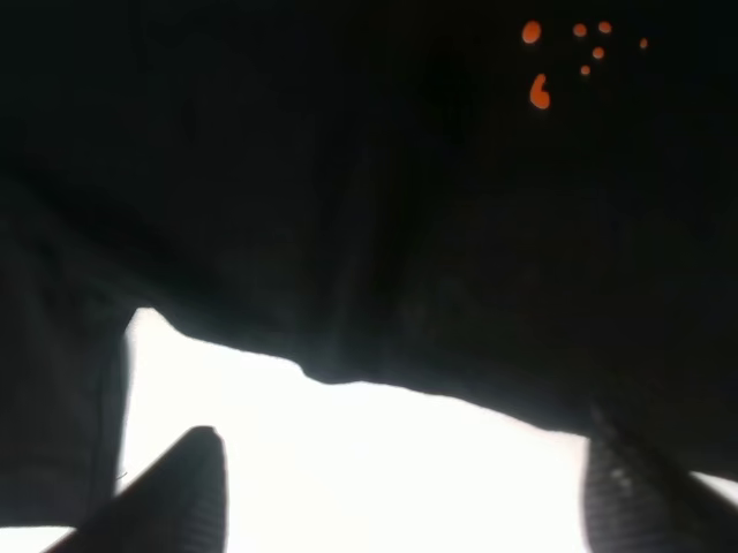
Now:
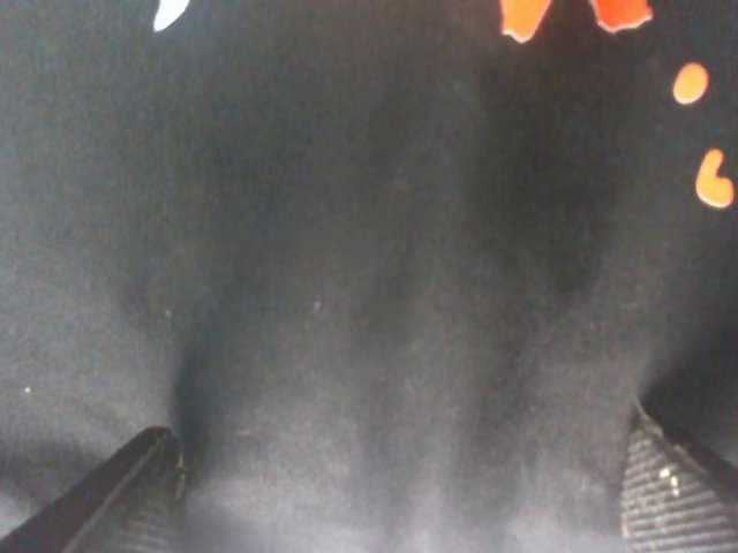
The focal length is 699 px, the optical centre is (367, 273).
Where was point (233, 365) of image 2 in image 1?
[238, 165]
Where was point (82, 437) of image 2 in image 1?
[125, 202]
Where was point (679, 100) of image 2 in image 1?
[526, 38]
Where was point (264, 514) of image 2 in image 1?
[239, 274]
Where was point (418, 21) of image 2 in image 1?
out of view
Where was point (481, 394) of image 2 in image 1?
[391, 206]
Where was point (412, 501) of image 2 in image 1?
[338, 276]
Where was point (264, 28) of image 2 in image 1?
out of view
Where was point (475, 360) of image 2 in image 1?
[391, 182]
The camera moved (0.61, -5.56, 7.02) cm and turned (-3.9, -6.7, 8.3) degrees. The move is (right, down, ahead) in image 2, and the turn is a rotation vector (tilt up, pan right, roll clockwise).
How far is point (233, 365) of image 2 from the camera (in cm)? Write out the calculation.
Match in image 1: (238, 165)
Lens distortion: small
With the camera's turn undone = (238, 165) rotated by (3.9, 6.7, -8.3) degrees = (302, 132)
Disparity in y = 132 − 365 = -233 px
Pixels from centre = 132 − 273 = -141 px
Depth = (focal length × move down − pixels from centre × move ahead) ÷ disparity = (699 × (-5.56) − (-141) × 7.02) ÷ (-233) = (-3886.44 − (-989.82)) ÷ (-233) = -2896.62 ÷ (-233) = 12.4 cm
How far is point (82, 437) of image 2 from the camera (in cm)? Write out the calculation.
Match in image 1: (125, 202)
Lens distortion: small
With the camera's turn undone = (125, 202) rotated by (3.9, 6.7, -8.3) degrees = (201, 186)
Disparity in y = 186 − 437 = -251 px
Pixels from centre = 186 − 273 = -87 px
Depth = (focal length × move down − pixels from centre × move ahead) ÷ disparity = (699 × (-5.56) − (-87) × 7.02) ÷ (-251) = (-3886.44 − (-610.74)) ÷ (-251) = -3275.7 ÷ (-251) = 13.1 cm
